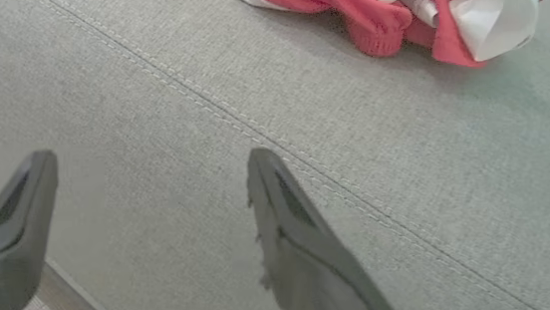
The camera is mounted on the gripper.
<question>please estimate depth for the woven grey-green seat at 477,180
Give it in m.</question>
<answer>Depth: 0.315 meters.</answer>
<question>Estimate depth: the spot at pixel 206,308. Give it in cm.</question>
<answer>The camera is 33.2 centimeters from the spot at pixel 206,308.</answer>
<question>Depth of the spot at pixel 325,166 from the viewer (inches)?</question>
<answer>The depth is 11.6 inches.</answer>
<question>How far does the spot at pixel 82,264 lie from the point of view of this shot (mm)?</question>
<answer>Roughly 380 millimeters from the viewpoint.</answer>
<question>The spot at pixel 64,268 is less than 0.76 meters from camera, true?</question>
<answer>yes</answer>
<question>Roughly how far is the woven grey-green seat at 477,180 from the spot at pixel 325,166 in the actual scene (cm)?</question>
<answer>Around 9.0 centimeters.</answer>
